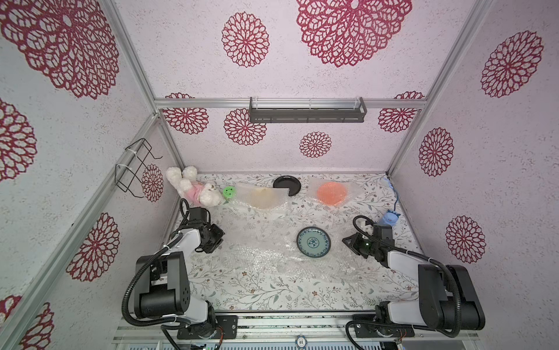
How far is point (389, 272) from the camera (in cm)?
88.4
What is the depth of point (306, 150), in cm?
117.5
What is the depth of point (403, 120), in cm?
103.6
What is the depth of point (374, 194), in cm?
114.4
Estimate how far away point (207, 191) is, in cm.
101.9
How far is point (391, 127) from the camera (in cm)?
106.4
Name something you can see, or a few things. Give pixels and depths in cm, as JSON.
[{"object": "dark grey plate", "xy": [286, 181], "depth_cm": 118.0}, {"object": "orange plate in bubble wrap", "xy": [334, 191], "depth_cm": 110.8}, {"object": "green round toy", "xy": [229, 192], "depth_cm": 109.1}, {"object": "yellow plate in bubble wrap", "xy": [260, 197], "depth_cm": 110.0}]
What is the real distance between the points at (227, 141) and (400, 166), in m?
0.947
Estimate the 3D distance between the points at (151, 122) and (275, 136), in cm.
55.3
